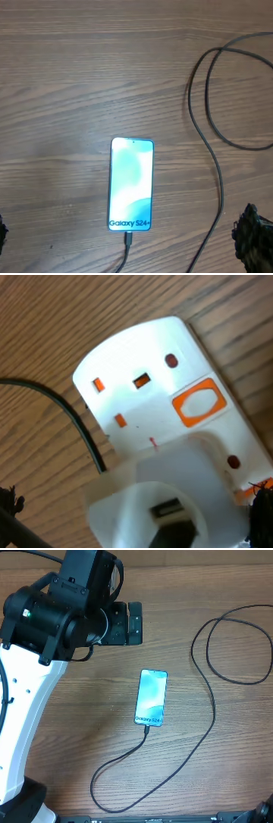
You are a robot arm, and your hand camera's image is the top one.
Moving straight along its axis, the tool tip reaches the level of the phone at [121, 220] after 24.4 cm.
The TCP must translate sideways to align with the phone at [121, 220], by 0.7 cm to the left.
